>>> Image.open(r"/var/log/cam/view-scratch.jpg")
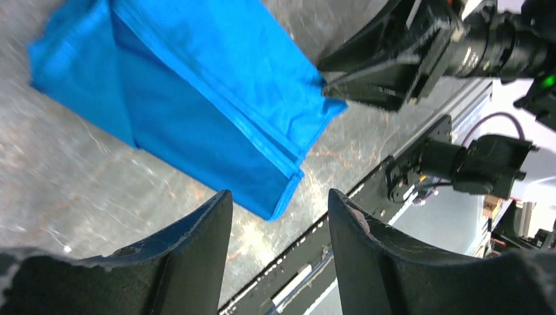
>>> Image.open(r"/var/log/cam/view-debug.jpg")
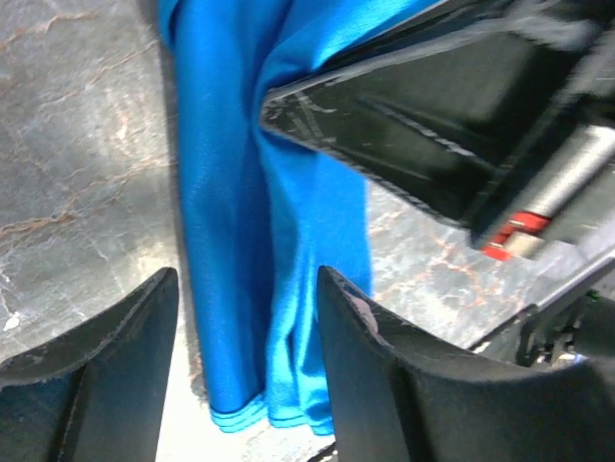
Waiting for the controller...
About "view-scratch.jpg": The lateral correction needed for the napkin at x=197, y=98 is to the left.
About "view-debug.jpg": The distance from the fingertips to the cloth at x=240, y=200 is 3.5 centimeters.
